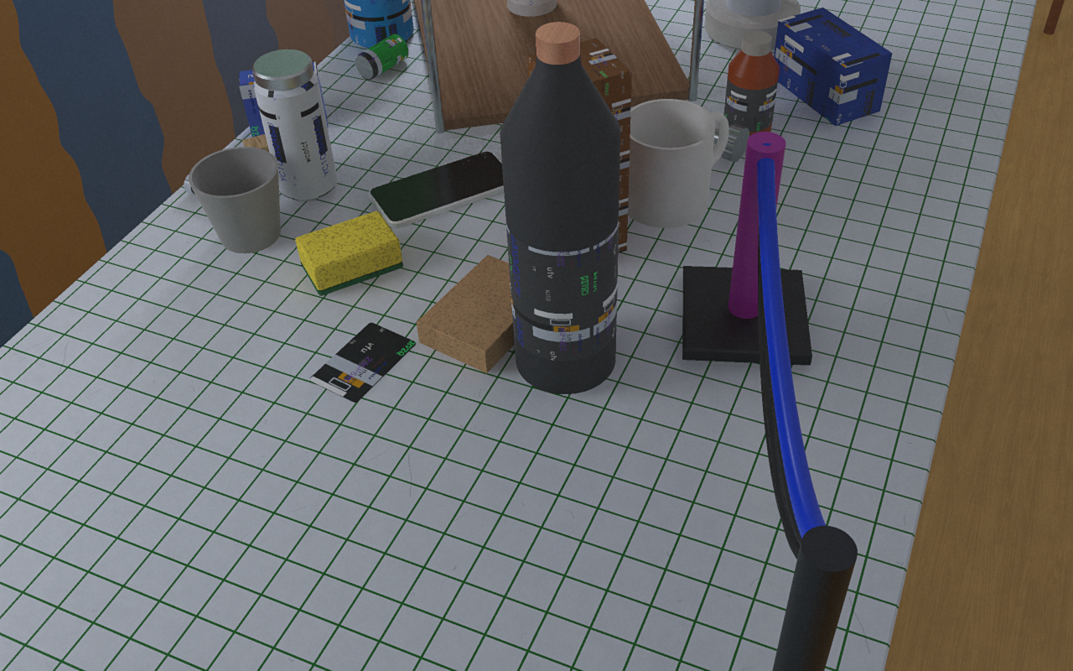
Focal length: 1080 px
<question>distance from the cup seen at (244,211) to the bottle seen at (752,84)?</question>
<answer>about 53.3 centimeters</answer>
<question>distance from point (863,55) to the sponge seen at (349,252)?</question>
<answer>about 59.1 centimeters</answer>
<question>distance from point (431,68) to point (634,100)?</question>
<answer>about 23.9 centimeters</answer>
<question>distance from point (458,289) to point (52,225)?</question>
<answer>about 69.5 centimeters</answer>
<question>distance from point (588,304) to point (515,530)?</question>
<answer>about 18.4 centimeters</answer>
